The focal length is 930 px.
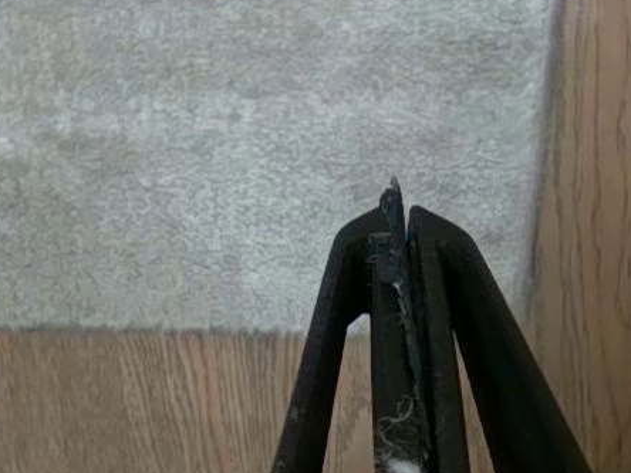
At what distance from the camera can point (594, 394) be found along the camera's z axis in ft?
1.726

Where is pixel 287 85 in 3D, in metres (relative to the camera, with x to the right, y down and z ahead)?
(-0.014, -0.073, 0.455)

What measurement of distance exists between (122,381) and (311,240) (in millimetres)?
145

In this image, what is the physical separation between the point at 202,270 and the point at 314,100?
109 mm

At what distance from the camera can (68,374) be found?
0.527m

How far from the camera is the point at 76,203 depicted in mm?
481

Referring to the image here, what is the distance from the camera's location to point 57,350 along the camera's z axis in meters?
0.521

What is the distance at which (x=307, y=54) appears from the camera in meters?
0.449

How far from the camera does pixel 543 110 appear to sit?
461 millimetres

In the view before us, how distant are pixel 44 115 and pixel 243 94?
10.1 cm

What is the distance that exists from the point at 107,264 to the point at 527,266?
224 millimetres

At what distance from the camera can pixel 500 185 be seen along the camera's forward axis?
18.43 inches

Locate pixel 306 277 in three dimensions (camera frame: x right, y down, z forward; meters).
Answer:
(-0.005, 0.022, 0.484)

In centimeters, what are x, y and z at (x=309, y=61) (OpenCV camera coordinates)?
(-0.3, -8.4, 45.0)

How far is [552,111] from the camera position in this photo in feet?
1.531

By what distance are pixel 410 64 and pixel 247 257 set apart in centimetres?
12.9

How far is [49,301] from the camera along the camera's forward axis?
0.502 meters

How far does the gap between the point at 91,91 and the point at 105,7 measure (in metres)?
0.042
